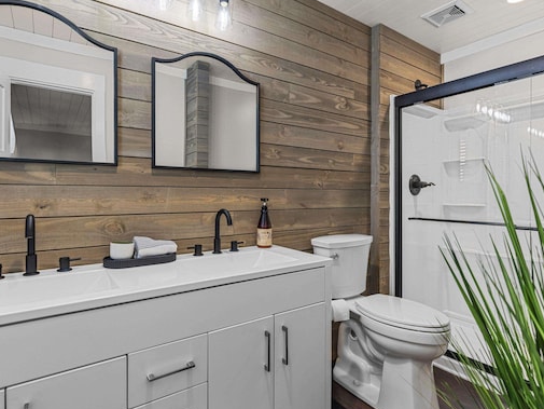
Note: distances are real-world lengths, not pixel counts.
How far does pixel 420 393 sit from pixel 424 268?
0.93 m

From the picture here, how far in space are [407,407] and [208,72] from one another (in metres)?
1.91

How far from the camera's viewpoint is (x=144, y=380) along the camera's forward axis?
1.08m

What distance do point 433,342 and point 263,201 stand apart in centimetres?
106

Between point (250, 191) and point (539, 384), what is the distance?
5.06ft

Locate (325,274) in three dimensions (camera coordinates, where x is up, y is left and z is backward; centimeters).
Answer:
(-32, -24, -160)

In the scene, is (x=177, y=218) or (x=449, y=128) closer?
(x=177, y=218)

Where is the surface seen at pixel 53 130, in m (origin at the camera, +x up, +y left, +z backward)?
(0.29, 0.86, -1.31)

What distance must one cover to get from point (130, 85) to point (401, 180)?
193 cm

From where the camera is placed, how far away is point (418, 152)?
2469 mm

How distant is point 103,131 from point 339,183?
1515 millimetres

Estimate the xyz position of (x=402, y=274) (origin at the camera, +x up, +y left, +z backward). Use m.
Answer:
(-0.50, -0.93, -2.56)

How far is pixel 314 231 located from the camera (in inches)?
87.3

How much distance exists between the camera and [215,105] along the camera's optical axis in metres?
1.76

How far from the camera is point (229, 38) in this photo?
1823mm

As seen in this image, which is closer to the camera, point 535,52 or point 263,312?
point 263,312

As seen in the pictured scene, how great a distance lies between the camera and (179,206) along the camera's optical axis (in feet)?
5.43

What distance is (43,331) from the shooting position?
2.95 ft

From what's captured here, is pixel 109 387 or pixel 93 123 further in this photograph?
pixel 93 123

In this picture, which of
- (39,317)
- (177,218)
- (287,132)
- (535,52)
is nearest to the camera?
(39,317)

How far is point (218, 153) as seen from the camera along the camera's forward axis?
177cm

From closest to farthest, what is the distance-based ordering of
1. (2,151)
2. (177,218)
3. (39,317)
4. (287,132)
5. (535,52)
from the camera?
1. (39,317)
2. (2,151)
3. (177,218)
4. (287,132)
5. (535,52)

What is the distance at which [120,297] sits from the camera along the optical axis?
1015 mm
